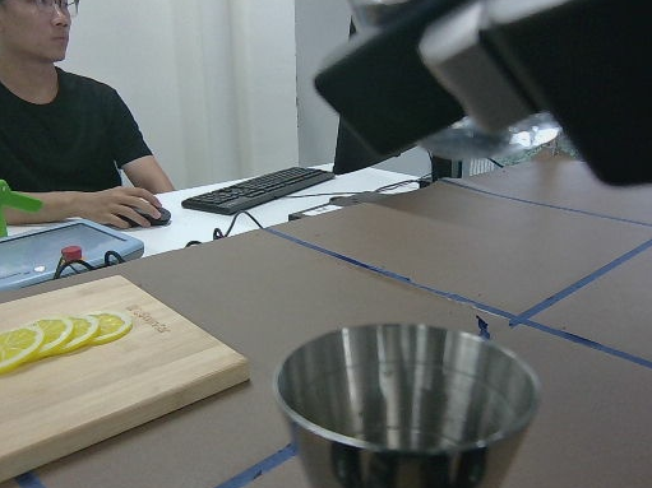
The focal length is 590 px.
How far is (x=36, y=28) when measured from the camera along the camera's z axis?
1.356 meters

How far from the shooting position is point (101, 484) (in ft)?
1.130

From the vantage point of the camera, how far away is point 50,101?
1.464 m

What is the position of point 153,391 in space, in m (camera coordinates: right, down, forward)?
(-0.117, 0.101, 0.406)

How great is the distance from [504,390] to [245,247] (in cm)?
63.1

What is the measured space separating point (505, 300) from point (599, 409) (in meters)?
0.190

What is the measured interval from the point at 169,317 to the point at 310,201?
0.894m

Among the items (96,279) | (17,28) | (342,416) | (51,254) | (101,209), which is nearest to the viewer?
(342,416)

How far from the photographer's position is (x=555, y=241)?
2.489 ft

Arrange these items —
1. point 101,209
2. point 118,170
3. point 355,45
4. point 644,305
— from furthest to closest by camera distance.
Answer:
point 118,170, point 101,209, point 644,305, point 355,45

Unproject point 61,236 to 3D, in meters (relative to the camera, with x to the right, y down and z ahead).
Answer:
(-0.460, -0.013, 1.050)

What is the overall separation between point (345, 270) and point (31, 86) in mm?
1119

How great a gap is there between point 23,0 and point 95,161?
389 millimetres

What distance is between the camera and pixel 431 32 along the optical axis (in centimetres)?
8.8

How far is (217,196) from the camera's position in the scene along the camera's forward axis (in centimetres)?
135.9

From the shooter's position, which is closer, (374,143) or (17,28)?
(374,143)

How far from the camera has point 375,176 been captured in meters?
1.627

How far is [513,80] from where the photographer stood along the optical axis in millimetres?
76

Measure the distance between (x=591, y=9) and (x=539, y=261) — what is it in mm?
667

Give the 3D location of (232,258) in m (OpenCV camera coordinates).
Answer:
(-0.111, 0.017, 0.712)

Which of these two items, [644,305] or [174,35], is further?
[174,35]

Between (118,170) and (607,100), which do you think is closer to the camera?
(607,100)

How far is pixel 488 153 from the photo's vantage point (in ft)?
0.376
